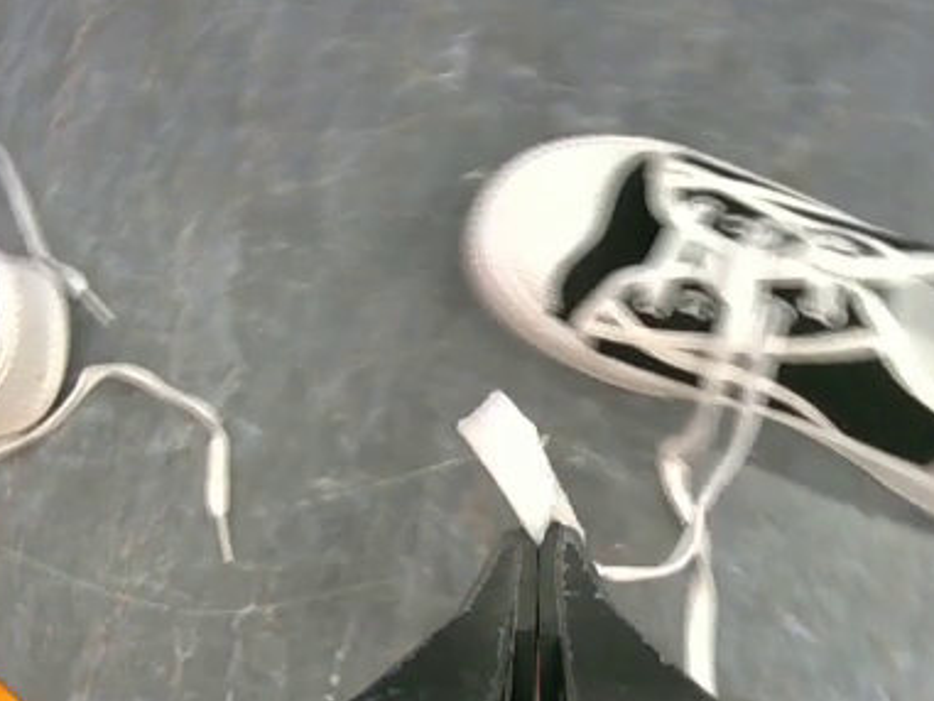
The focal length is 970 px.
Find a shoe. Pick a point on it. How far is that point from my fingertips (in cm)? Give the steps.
Where the fingertips would meet: pixel (540, 550), depth ≈ 14.9 cm
Shoe: pixel (653, 265), depth ≈ 33.9 cm
Forward = object depth - fingertip depth = 33.9 - 14.9 = 19.0 cm
Right of the fingertips ≈ 3.8 cm
Down from the fingertips ≈ -7.6 cm
Straight-line distance = sqrt(forward^2 + right^2 + down^2) = sqrt(19.0^2 + 3.8^2 + (-7.6)^2) = 20.8 cm
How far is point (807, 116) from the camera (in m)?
0.40
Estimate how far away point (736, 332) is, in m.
0.32
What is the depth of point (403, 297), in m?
0.40
